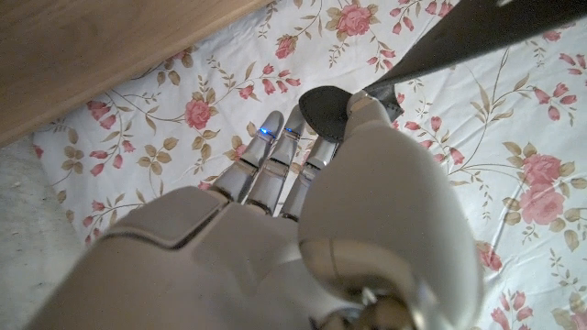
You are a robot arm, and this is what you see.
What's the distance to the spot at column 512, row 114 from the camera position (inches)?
Approximately 12.7 in.
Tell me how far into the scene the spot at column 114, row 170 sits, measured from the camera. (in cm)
33.1 cm, roughly.
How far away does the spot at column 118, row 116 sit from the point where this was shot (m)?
Roughly 0.342 m.
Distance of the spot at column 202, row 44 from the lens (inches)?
Approximately 14.0 in.
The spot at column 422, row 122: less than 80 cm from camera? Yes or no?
Yes.
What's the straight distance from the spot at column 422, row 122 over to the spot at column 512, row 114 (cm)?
13.8 cm or so.
